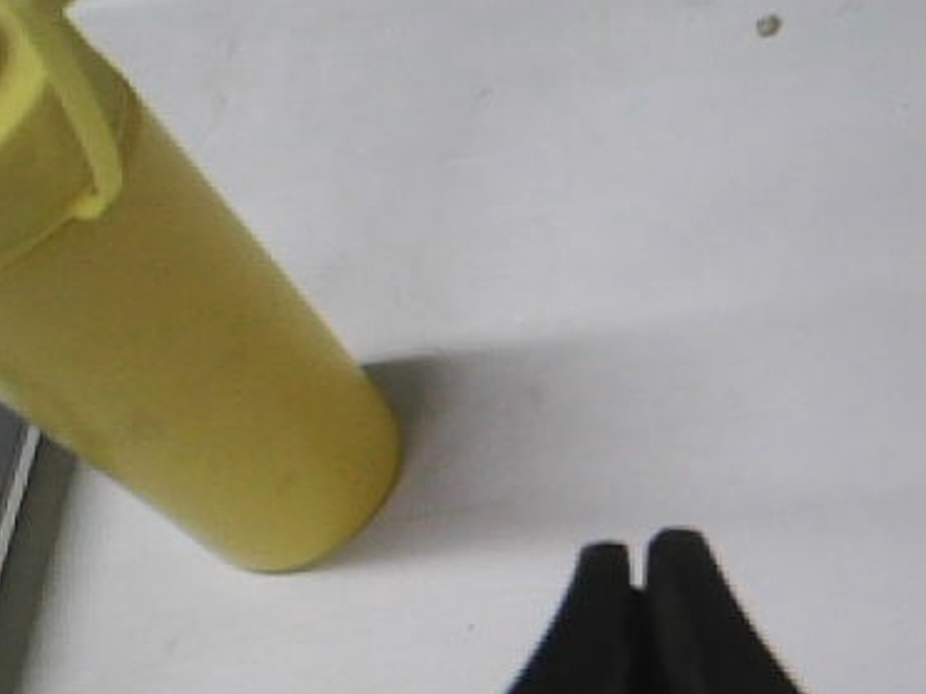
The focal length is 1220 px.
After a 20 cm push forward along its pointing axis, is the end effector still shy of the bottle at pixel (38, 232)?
no
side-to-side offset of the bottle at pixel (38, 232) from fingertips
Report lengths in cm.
10.4 left
